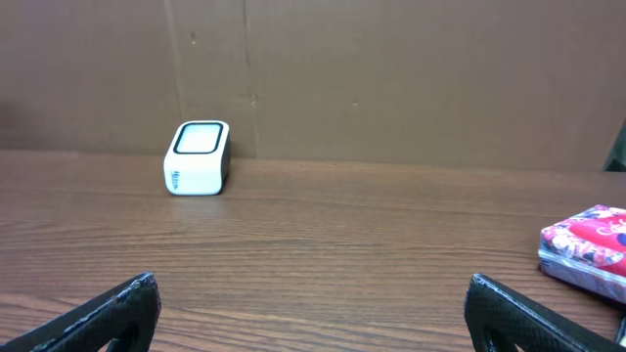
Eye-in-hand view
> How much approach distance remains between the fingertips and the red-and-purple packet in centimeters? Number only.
19.0
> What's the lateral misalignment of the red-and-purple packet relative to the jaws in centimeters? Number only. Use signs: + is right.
+27.3
